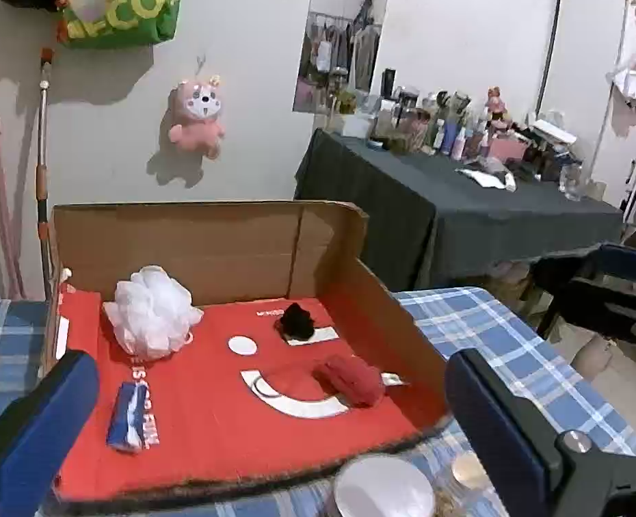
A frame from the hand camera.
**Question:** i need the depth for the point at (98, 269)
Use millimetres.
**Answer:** The camera is separated from the point at (98, 269) by 415mm.

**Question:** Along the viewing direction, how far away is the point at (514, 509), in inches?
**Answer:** In camera coordinates, the point at (514, 509) has a depth of 2.8in.

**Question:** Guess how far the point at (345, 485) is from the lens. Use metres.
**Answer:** In camera coordinates, the point at (345, 485) has a depth of 0.200m.

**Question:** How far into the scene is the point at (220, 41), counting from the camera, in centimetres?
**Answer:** The distance between the lens and the point at (220, 41) is 114.8cm.

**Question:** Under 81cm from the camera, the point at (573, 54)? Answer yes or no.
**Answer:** no

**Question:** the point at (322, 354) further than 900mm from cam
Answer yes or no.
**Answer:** no

